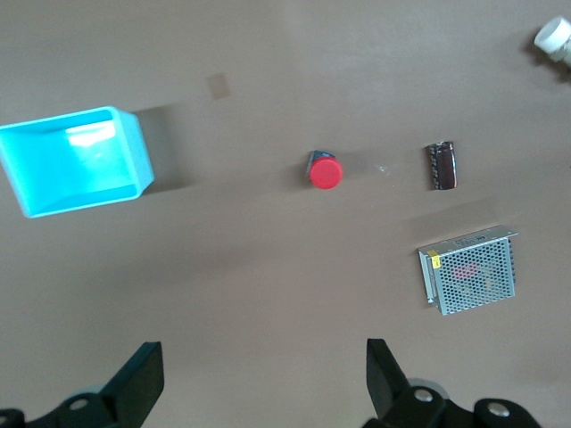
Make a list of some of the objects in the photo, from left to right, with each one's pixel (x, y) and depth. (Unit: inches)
1. blue plastic container: [76, 160]; 18.5 in
2. bottle with red cap: [324, 169]; 16.0 in
3. dark brown cylinder: [442, 155]; 18.3 in
4. metal power supply: [475, 269]; 19.3 in

